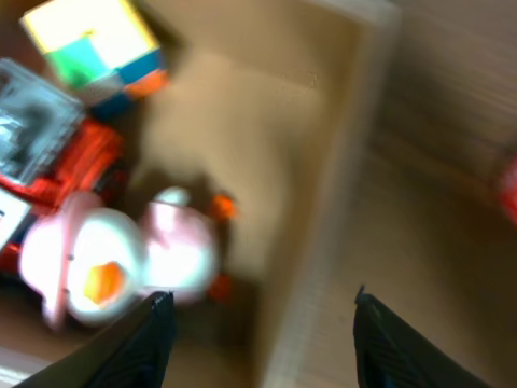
- With y measured upward from the image's bottom edge, is the y of the cube @ [95, 41] less than the y of the toy truck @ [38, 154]?
- no
- If this image were split down the middle into two tiles, which tile would lack the toy truck, right or left?
- right
- To reach the toy truck from the image centre, should the gripper move away from or towards the image's right edge?
- away from
